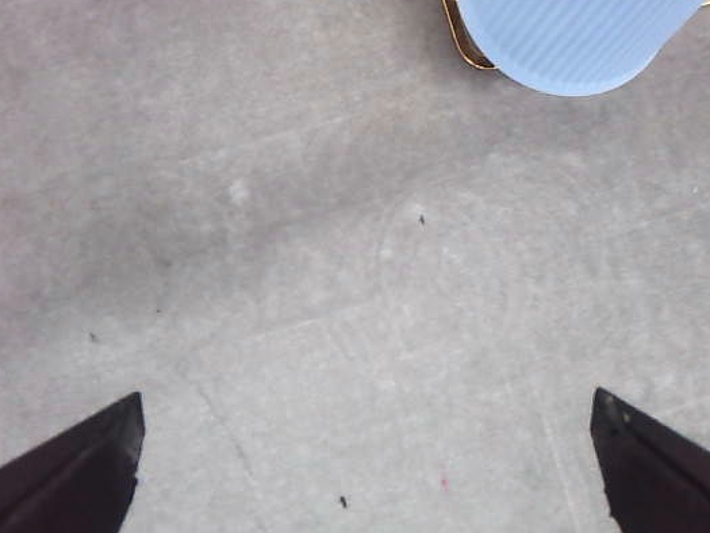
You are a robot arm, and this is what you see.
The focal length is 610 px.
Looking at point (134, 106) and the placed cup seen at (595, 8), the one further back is point (134, 106).
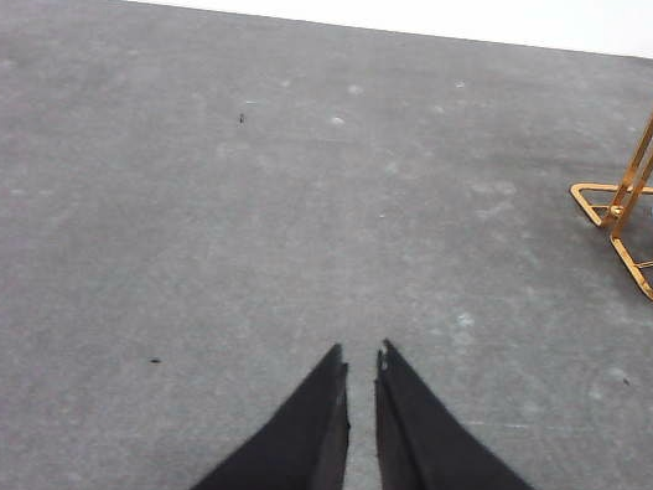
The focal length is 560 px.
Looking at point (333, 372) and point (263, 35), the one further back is point (263, 35).
